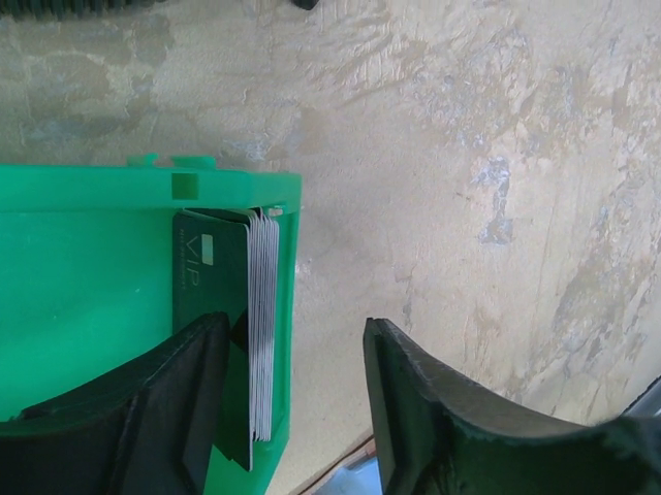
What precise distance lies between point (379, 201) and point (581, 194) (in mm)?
177

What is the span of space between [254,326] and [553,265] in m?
0.26

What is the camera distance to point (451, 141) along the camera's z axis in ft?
0.83

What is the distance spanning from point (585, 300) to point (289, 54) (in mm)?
295

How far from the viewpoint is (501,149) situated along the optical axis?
27.4cm

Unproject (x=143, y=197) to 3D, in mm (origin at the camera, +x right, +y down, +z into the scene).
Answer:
(-48, -13, 111)

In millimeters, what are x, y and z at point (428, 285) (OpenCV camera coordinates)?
(58, 23, 266)

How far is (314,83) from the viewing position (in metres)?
0.21

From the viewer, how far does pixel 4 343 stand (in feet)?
0.54

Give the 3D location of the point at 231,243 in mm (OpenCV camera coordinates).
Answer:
(-32, -1, 145)

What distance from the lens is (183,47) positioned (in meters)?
0.18

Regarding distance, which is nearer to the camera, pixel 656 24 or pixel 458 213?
pixel 458 213

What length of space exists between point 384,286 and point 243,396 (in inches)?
4.74

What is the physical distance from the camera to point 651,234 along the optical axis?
0.38 meters

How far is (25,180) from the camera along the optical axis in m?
0.10

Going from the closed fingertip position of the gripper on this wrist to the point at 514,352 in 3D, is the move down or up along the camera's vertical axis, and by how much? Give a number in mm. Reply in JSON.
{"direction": "down", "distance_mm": 50}

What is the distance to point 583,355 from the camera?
365 mm

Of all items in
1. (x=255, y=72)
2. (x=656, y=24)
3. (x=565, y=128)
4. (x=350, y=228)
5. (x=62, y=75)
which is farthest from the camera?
(x=656, y=24)

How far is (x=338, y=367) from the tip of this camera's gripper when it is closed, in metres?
0.11

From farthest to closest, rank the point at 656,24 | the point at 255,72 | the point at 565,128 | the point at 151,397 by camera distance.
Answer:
1. the point at 656,24
2. the point at 565,128
3. the point at 255,72
4. the point at 151,397

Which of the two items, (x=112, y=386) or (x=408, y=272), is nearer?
(x=112, y=386)

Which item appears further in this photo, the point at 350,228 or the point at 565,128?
the point at 565,128

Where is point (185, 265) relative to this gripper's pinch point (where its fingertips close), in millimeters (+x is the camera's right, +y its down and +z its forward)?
(-44, -19, 21)

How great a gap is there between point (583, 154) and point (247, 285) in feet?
0.91

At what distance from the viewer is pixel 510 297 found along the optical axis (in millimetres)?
306

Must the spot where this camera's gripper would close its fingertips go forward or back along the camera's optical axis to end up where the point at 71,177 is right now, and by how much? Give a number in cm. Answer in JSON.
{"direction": "back", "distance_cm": 4.5}

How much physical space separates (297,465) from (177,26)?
22.5cm
